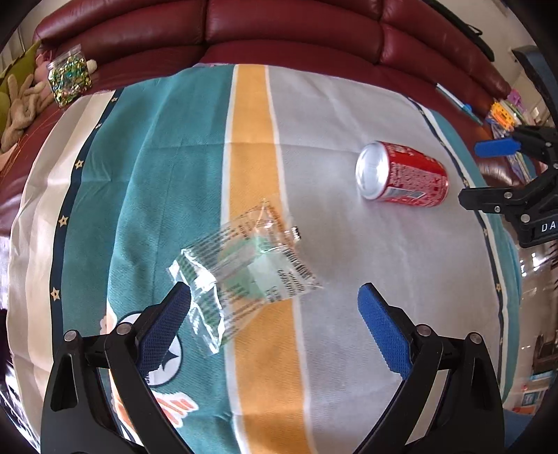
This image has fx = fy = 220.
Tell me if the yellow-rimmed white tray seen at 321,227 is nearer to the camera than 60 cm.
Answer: I can't spot any yellow-rimmed white tray.
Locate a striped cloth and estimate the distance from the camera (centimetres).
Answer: 348,104, 27.7 cm
